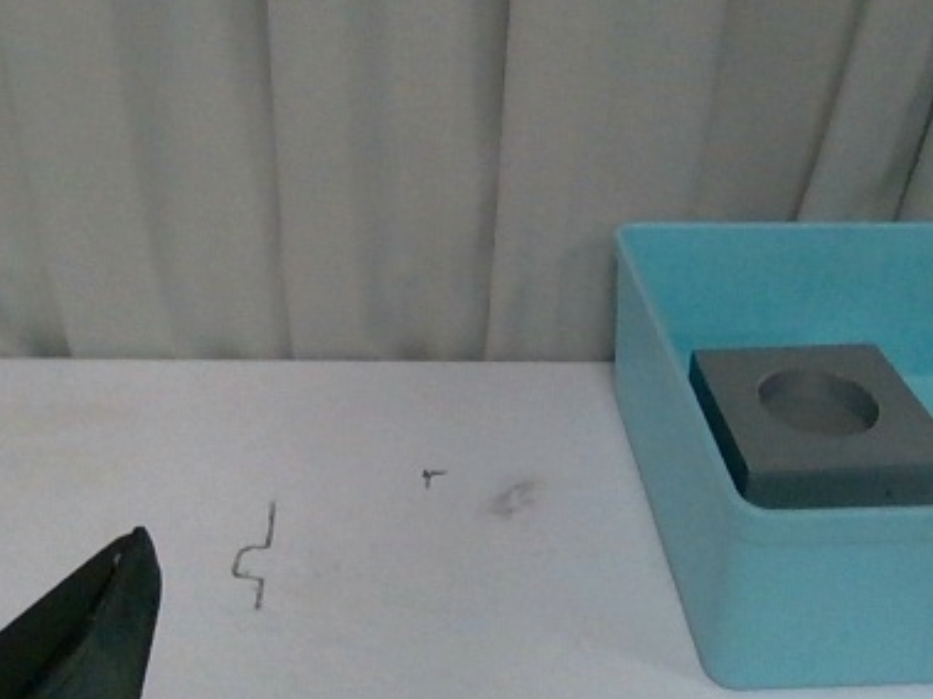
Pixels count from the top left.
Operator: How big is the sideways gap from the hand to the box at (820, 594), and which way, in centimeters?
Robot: 12.7 cm right.
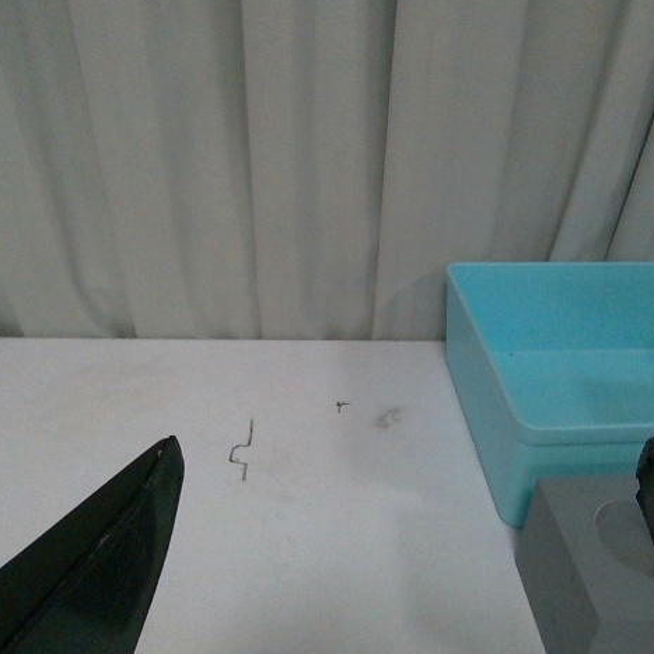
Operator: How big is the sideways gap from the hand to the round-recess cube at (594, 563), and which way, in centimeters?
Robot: 11.5 cm right.
